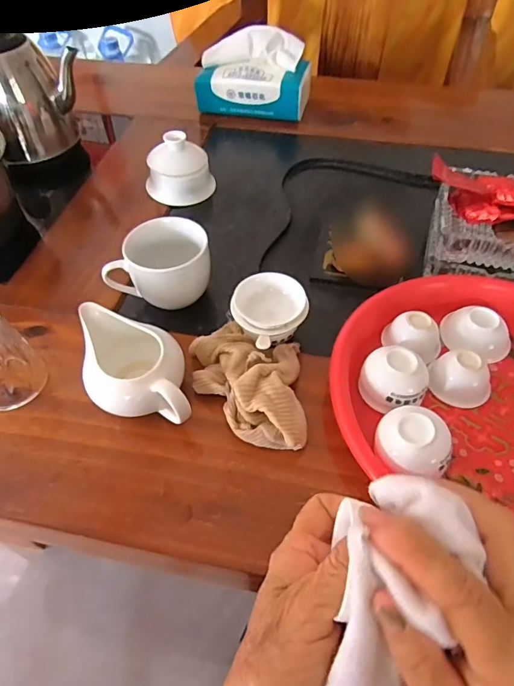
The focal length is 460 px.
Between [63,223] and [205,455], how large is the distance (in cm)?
36.0

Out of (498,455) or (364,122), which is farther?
(364,122)

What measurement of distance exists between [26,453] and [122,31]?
69.03 inches

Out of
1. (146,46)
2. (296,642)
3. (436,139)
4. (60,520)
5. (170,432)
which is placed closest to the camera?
(296,642)

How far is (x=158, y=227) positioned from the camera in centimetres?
42.4

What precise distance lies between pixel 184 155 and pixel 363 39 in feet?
3.23

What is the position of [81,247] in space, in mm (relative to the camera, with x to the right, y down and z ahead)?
(-198, -107, 518)

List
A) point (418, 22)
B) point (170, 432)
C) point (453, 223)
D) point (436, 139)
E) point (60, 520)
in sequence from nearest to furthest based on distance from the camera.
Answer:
point (60, 520)
point (170, 432)
point (453, 223)
point (436, 139)
point (418, 22)

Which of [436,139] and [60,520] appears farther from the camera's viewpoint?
[436,139]

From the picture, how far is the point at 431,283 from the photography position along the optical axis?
44.1 cm

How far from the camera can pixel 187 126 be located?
0.70m

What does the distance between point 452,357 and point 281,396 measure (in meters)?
0.15

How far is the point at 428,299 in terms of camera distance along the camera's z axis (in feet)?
1.43

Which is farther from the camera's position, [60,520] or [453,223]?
[453,223]

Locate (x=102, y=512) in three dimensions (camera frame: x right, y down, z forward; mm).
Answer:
(-113, 124, 338)

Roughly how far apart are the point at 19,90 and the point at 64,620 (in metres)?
0.93

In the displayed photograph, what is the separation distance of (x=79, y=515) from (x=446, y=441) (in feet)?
0.89

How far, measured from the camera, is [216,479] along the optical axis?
349mm

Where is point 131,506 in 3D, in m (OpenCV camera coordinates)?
(-0.093, 0.121, 0.342)

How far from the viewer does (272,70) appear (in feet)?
2.18

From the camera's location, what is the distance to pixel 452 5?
4.207ft

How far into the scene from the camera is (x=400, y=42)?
1.35 metres

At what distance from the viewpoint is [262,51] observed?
65.7 centimetres
